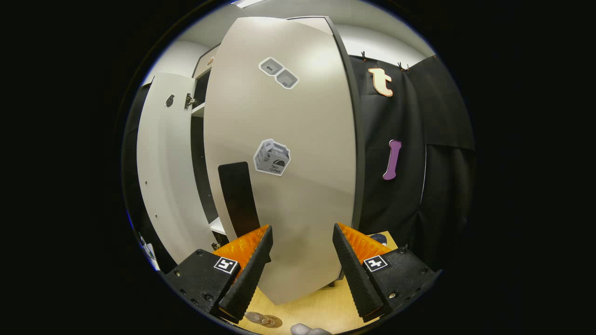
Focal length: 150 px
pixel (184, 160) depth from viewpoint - 33.3 cm
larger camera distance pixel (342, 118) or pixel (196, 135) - pixel (196, 135)
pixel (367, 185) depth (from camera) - 78.8 cm
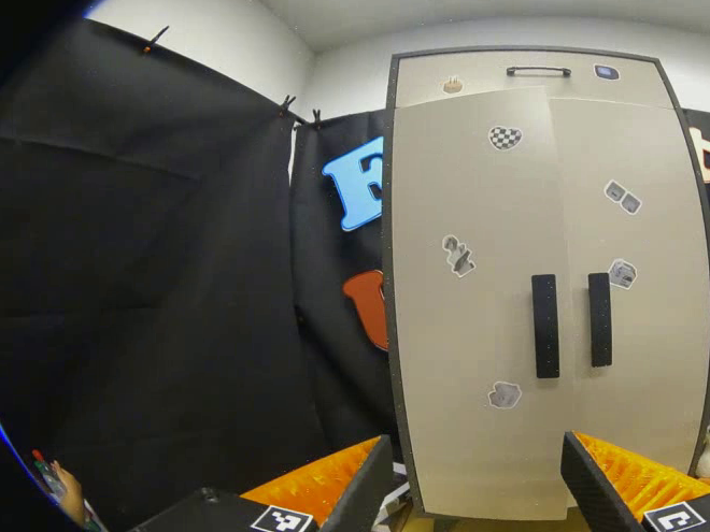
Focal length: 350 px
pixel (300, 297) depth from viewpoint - 119.5 cm
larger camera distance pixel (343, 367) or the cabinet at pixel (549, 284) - pixel (343, 367)
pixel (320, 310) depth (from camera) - 117.7 cm
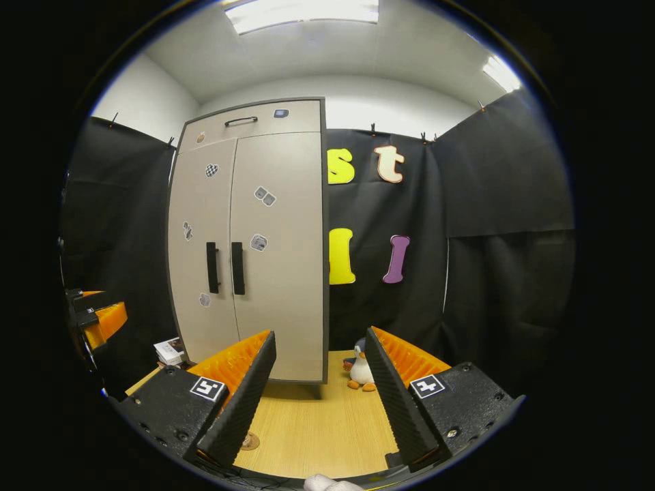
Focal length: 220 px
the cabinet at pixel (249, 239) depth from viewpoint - 48.6 cm
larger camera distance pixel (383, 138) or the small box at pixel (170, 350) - pixel (383, 138)
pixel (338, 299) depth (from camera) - 102.4 cm
